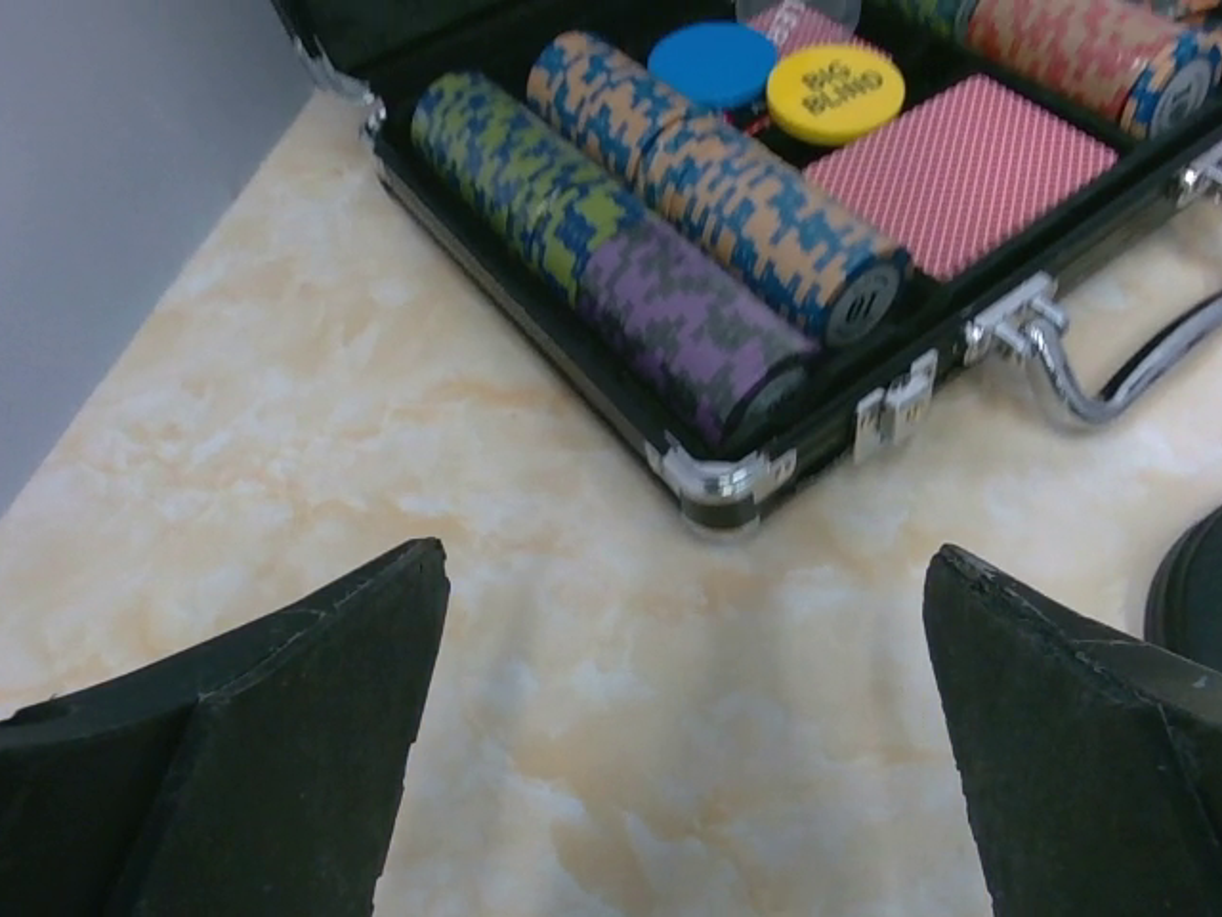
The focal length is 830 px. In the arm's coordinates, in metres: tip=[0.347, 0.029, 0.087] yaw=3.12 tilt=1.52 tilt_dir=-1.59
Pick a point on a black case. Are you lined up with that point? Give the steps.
Black case: pixel (384, 46)
Going straight down, the gripper lands at: (697, 706)
Error right in the picture ≈ -0.106 m
Error up in the picture ≈ 0.219 m
Picture right, in the arm's axes = (cos(yaw), sin(yaw)) = (cos(3.12), sin(3.12)) = (-1.000, 0.022)
Picture up, in the arm's axes = (-sin(yaw), cos(yaw)) = (-0.022, -1.000)
Move = error right * picture right + error up * picture up = -0.106 * (-1.000, 0.022) + 0.219 * (-0.022, -1.000) = (0.101, -0.221) m
Target = tip + move = (0.347, 0.029) + (0.101, -0.221) = (0.448, -0.192) m
Distance to move = sqrt(0.101^2 + (-0.221)^2) = 0.243 m
Lined up (within 0.02 m)? 0.243 >= 0.02, so no
